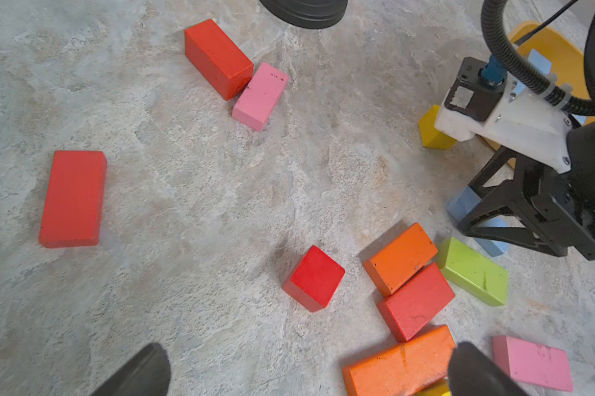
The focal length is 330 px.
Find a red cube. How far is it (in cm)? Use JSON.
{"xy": [313, 282], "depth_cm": 21.6}
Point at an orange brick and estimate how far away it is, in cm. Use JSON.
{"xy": [212, 51], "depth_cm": 27.3}
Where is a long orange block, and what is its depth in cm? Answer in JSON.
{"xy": [404, 255], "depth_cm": 25.7}
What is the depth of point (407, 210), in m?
0.293
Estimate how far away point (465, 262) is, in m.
0.270
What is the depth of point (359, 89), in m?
0.340
